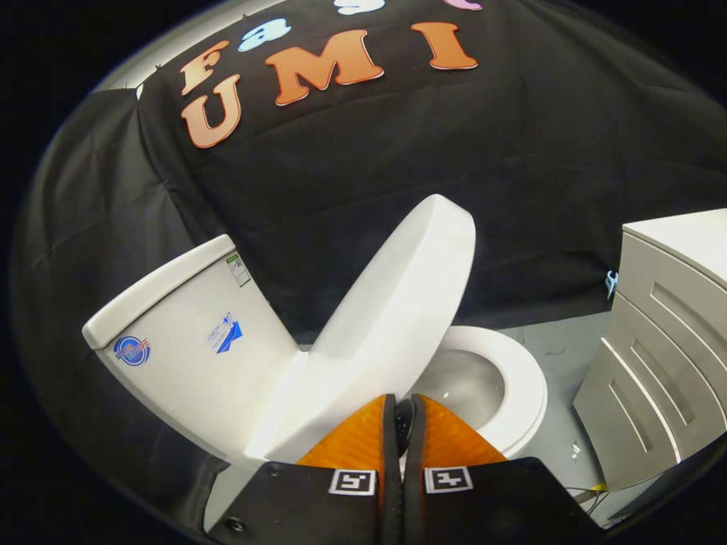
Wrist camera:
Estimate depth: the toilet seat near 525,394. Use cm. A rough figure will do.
30 cm

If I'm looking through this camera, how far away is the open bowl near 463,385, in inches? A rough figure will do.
18 in

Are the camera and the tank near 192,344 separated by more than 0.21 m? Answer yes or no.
yes

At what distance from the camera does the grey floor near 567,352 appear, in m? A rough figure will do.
0.80 m

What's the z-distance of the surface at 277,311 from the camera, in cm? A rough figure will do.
149 cm

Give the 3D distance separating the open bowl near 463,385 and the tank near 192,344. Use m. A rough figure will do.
0.52 m

